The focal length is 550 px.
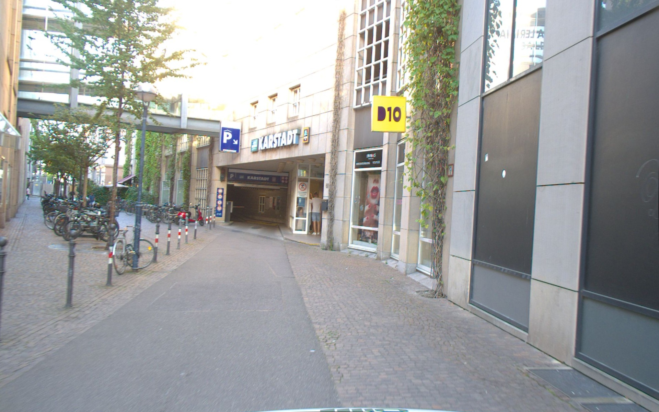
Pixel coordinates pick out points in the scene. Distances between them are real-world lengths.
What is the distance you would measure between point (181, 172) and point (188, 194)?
413 cm

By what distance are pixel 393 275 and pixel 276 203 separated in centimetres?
2541

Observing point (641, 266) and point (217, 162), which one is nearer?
point (641, 266)

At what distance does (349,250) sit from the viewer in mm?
18053

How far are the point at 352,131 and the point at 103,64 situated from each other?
7.87 metres

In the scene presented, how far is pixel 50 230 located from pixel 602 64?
68.2ft

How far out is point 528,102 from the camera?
671cm

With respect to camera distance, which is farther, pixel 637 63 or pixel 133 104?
pixel 133 104

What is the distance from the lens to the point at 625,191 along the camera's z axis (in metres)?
4.83

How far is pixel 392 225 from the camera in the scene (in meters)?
15.9

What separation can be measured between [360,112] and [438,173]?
29.3ft

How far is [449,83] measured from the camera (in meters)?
9.76

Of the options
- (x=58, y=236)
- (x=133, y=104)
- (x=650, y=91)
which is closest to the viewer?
(x=650, y=91)

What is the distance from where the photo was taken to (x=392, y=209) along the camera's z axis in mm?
15905

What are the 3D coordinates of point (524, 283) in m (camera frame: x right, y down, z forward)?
(2.29, 0.93, 6.66)

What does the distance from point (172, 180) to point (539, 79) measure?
125 feet

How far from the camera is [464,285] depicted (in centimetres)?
858

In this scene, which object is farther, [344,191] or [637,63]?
[344,191]

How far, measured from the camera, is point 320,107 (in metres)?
20.5

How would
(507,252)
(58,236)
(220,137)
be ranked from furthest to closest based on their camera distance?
(220,137) > (58,236) > (507,252)

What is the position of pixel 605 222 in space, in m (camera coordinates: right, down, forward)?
(2.50, 0.18, 5.11)

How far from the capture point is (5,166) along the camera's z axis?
20.3 m

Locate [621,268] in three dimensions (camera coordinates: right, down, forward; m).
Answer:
(2.49, 0.54, 4.80)
